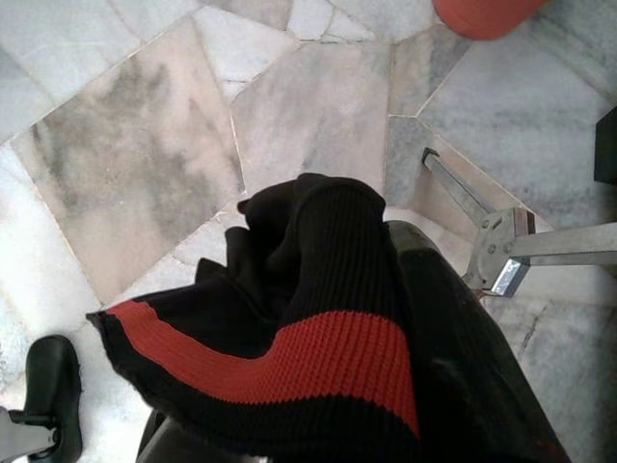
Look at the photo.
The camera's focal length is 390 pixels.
How far is the black-red garment at <290, 348> from where the picture was taken in cm?
6.1 centimeters or so.
The surface at <114, 389> is how far from the camera in cm?
The surface at <114, 389> sits about 59.2 centimeters away.
How far from the camera would you say the surface at <133, 53> is in cm?
Estimated at 65.2 centimeters.
